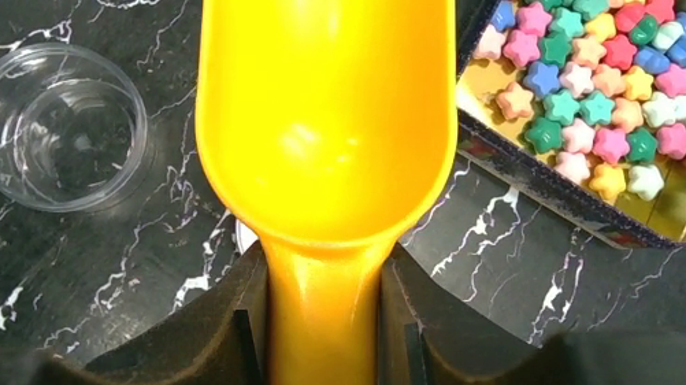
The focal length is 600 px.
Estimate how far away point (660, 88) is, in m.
0.40
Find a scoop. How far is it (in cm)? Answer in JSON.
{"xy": [326, 118], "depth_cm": 15.3}
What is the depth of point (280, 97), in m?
0.15
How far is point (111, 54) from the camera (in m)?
0.36
